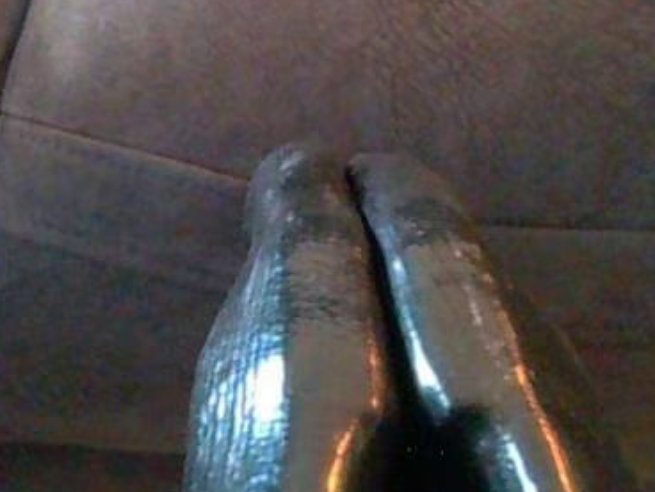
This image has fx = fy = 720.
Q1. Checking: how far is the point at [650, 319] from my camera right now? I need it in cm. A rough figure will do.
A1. 24 cm

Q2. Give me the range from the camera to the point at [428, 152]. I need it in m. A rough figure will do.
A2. 0.23 m

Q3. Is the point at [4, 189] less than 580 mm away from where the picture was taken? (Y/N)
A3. Y

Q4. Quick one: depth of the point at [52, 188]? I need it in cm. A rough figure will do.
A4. 24 cm

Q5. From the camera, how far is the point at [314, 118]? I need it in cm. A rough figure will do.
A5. 23 cm

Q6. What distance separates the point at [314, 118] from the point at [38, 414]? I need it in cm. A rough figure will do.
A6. 18 cm

